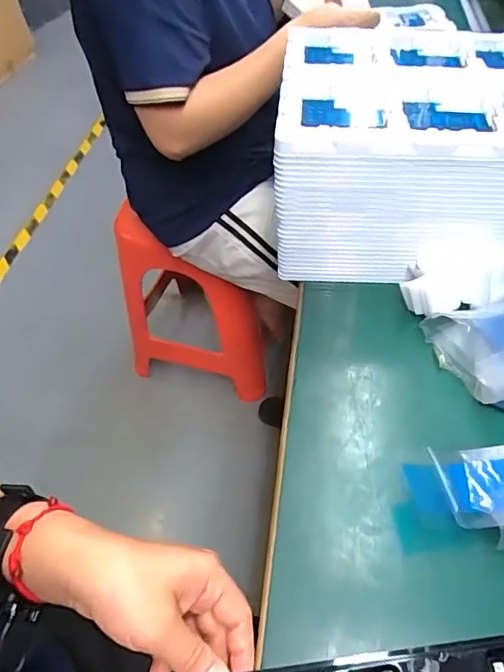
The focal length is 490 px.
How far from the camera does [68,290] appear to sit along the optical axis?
1.622m

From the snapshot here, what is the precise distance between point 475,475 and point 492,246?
24.0cm

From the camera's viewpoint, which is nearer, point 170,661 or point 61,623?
point 170,661

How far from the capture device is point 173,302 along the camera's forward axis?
1524mm

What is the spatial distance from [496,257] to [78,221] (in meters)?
1.637

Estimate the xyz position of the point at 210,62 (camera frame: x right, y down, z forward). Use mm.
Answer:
(-51, -360, 665)

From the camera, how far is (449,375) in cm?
43.0

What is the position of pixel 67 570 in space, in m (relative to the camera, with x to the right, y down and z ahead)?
(-0.106, 0.138, 0.300)

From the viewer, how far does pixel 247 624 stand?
12.36 inches

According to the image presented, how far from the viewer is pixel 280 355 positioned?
128.3cm

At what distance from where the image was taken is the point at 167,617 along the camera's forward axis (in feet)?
0.946

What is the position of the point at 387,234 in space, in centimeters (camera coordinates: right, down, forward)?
(13.6, -10.1, 47.3)

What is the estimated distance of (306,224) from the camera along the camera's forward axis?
0.480m

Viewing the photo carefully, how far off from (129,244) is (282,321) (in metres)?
0.425

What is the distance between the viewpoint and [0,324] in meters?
1.550

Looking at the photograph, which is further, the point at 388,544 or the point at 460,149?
the point at 460,149

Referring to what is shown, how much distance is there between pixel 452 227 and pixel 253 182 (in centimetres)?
47.8

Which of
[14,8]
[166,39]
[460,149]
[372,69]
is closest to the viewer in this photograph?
[460,149]

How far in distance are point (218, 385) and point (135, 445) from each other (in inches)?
11.24

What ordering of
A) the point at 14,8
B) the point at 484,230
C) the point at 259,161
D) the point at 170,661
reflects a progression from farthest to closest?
the point at 14,8 → the point at 259,161 → the point at 484,230 → the point at 170,661

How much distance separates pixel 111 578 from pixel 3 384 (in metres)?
1.302

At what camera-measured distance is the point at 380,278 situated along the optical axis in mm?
512

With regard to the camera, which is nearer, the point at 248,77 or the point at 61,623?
the point at 61,623
